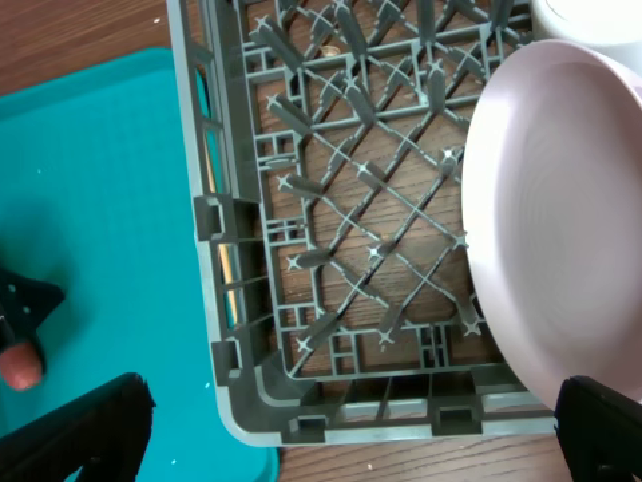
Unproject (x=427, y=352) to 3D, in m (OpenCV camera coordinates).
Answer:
(0.086, 0.089, 0.342)

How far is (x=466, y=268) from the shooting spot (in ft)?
1.09

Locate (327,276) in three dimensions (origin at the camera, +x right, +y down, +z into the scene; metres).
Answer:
(0.006, 0.030, 0.364)

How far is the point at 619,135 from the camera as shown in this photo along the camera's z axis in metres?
0.18

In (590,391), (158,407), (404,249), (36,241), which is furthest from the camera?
(36,241)

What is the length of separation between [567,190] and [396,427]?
167 millimetres

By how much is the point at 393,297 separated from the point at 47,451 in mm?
301

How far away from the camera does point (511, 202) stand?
266 mm

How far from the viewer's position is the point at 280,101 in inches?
12.62

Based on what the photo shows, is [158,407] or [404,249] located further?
[158,407]

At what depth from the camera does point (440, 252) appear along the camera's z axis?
34.0 cm

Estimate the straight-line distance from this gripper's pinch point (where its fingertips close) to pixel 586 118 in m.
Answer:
0.18

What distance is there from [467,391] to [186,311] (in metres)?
0.25

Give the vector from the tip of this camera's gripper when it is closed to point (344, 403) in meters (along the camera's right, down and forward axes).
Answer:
(0.010, 0.082, 0.216)

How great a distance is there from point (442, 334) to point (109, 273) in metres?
0.31

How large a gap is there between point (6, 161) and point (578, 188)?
1.671 ft

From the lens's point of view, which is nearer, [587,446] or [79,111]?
[587,446]

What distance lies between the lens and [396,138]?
0.35 m

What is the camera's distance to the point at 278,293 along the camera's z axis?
14.52 inches

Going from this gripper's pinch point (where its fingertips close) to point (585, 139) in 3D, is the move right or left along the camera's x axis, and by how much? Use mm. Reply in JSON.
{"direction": "right", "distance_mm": 120}

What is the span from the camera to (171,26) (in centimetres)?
28.7

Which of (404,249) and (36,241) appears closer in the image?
(404,249)

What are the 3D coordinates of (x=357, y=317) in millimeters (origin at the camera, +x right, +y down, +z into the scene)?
(31, 63, 358)

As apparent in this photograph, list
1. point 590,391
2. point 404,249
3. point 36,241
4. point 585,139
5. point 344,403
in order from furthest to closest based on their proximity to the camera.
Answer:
1. point 36,241
2. point 404,249
3. point 344,403
4. point 585,139
5. point 590,391

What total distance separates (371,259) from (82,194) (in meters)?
0.29

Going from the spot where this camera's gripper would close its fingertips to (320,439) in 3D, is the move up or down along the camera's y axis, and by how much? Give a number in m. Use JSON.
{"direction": "down", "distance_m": 0.089}

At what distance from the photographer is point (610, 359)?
195 mm
